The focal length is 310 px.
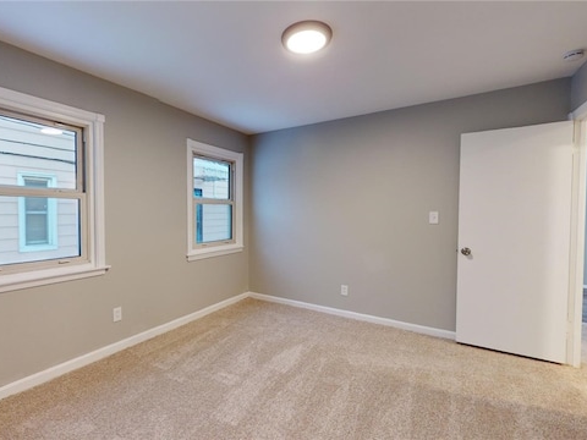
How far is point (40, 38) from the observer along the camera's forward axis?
179cm

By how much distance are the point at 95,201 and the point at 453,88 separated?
3237 mm

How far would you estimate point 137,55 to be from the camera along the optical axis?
2.06 m

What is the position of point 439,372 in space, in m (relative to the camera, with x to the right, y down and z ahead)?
(1.11, 1.18, 2.55)

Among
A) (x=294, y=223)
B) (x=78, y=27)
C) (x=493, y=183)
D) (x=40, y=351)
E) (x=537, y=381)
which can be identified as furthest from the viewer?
(x=294, y=223)

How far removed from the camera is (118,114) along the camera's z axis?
2542 mm

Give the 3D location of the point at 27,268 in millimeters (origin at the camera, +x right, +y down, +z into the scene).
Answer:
(-1899, 345, 1995)

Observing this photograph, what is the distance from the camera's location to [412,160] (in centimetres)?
337

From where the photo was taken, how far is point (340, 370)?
2.49 m

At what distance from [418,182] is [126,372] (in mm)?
3189

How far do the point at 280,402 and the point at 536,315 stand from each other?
7.43ft

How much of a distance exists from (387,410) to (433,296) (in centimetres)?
158

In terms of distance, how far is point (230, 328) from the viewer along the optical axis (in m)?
3.22

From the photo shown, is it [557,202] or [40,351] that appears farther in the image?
[557,202]

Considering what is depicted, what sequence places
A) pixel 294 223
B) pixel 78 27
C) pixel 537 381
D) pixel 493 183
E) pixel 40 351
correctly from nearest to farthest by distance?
pixel 78 27 < pixel 40 351 < pixel 537 381 < pixel 493 183 < pixel 294 223

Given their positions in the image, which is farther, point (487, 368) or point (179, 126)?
point (179, 126)

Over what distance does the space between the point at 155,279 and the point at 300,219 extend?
74.2 inches

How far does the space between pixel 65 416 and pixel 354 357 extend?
2.14m

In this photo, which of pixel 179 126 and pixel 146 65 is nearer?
pixel 146 65

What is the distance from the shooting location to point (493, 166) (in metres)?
2.92

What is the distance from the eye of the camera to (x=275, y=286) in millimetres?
4217

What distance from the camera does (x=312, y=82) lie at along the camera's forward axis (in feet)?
8.68

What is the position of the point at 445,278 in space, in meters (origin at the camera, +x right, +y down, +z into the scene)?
(1.48, 0.58, 3.26)
